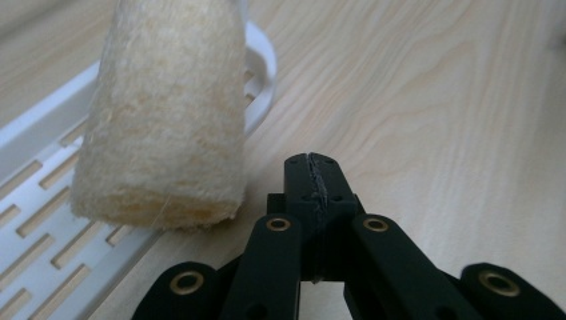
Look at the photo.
Input: How far away from the viewer does point (107, 84) sit? Report lengths in cm. Roughly is fine. Digits only.
Output: 8
Input: How far away from the viewer does point (457, 102) sit? Report lengths in cm. Roughly is fine. Digits only.
Output: 16
Input: How far away from the viewer does point (415, 158) sit? Report lengths in cm. Roughly is fine. Digits only.
Output: 14
